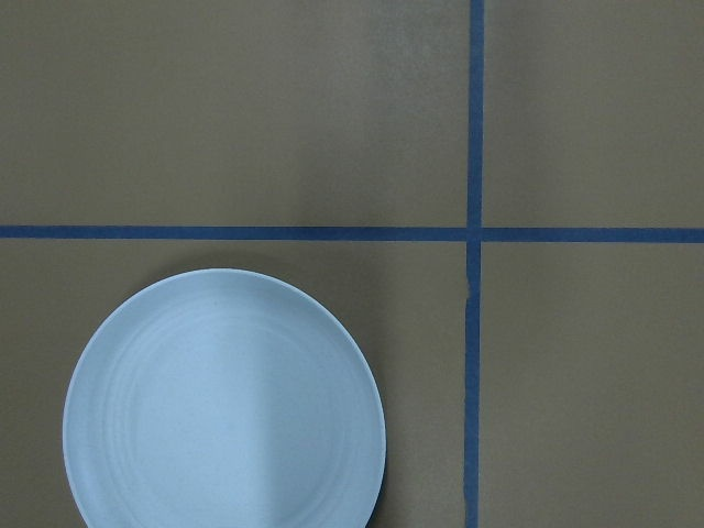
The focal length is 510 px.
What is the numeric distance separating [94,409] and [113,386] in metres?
0.021

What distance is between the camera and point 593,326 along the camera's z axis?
351 mm

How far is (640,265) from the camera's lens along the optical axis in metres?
0.349

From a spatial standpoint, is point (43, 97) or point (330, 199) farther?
point (43, 97)

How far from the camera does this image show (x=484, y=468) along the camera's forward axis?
355 mm

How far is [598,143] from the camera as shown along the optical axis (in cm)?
35.6

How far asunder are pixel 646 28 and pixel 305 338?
326 mm

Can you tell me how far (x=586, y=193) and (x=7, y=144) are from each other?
447 mm

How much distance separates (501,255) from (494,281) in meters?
0.019

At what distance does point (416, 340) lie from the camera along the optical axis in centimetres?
36.4

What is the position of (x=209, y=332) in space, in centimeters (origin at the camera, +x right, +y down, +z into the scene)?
(-10.6, 5.2, 37.6)

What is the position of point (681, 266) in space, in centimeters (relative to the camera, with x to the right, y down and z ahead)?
(22.4, 0.3, 34.6)

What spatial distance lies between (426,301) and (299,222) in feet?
0.360

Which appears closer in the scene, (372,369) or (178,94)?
(372,369)

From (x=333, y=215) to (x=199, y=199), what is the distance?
0.342ft

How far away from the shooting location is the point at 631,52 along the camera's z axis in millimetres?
357

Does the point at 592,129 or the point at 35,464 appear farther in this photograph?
the point at 35,464

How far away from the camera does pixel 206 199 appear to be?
38.7 centimetres

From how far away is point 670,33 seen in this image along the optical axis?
354mm

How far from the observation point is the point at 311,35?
15.08 inches

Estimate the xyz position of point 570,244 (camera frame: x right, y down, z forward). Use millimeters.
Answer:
(151, -12, 355)
